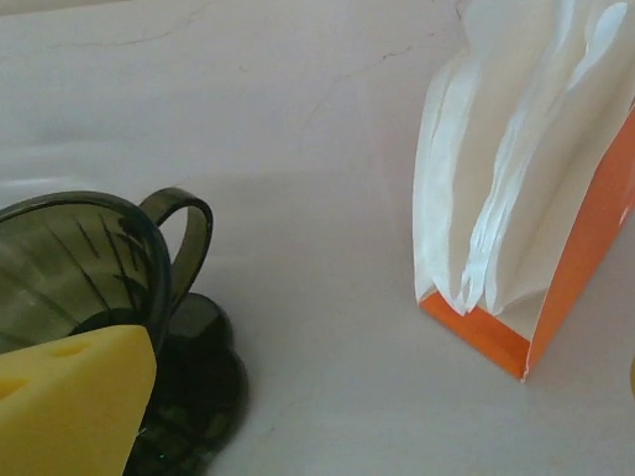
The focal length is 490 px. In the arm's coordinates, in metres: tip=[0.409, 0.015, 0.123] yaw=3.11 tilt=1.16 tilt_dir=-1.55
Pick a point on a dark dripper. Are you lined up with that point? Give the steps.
Dark dripper: at (79, 278)
Spot straight below the gripper: (430, 457)
Offset right in the picture ≈ -0.129 m
Offset up in the picture ≈ 0.054 m
Picture right, in the arm's axes = (cos(yaw), sin(yaw)) = (cos(3.11), sin(3.11)) = (-1.000, 0.032)
Picture up, in the arm's axes = (-sin(yaw), cos(yaw)) = (-0.032, -1.000)
Move = offset right · picture right + offset up · picture up = -0.129 · (-1.000, 0.032) + 0.054 · (-0.032, -1.000) = (0.127, -0.058) m
Target = tip + move = (0.409, 0.015) + (0.127, -0.058) = (0.536, -0.043) m
Length of the move = √(0.127² + (-0.058)²) = 0.140 m
Lined up (within 0.02 m)? 0.140 ≥ 0.02, so no
